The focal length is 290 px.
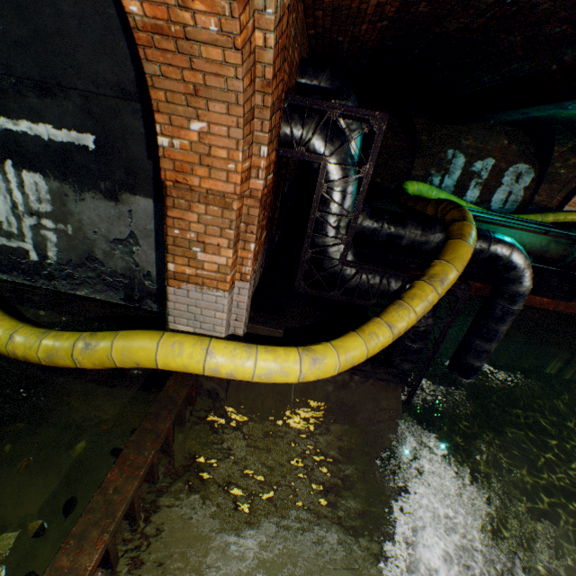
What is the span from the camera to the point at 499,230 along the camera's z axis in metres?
8.52

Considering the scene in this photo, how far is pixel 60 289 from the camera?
13.4 feet

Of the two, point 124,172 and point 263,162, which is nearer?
point 263,162

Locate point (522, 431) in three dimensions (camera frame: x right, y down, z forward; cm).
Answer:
(889, 544, 1092)

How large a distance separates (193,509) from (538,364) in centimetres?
1589

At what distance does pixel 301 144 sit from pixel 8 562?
501 centimetres

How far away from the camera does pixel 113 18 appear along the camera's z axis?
235cm

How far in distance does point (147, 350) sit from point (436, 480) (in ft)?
32.4

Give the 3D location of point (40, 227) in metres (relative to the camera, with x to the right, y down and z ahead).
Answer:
(-3.15, -0.77, 3.67)

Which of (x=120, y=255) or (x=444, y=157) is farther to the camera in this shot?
(x=444, y=157)

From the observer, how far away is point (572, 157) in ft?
33.7

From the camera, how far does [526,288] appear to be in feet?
18.3

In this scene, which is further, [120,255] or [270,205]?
[270,205]

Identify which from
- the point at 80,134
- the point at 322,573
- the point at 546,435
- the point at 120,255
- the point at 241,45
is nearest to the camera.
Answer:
the point at 241,45

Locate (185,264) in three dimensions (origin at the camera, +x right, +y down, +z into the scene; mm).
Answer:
(-1034, -241, 2914)

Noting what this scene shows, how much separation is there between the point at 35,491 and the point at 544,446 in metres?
14.7

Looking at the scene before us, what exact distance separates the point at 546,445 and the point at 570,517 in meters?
2.80

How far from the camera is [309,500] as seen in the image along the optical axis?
302 cm

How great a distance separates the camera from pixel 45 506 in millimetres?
2529

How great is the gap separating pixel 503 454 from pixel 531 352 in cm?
512

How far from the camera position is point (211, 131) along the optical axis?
2252mm

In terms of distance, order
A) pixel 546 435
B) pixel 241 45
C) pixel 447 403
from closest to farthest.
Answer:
pixel 241 45 < pixel 447 403 < pixel 546 435

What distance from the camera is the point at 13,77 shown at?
283 cm
